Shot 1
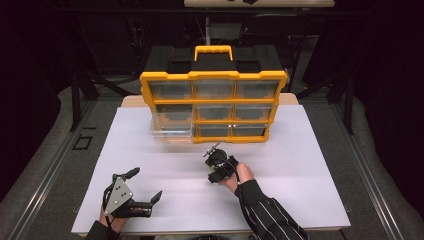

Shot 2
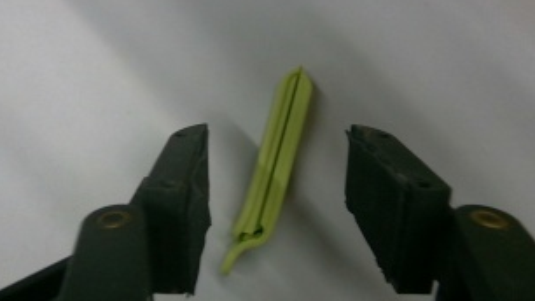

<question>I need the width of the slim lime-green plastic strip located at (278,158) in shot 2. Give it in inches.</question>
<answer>0.4</answer>
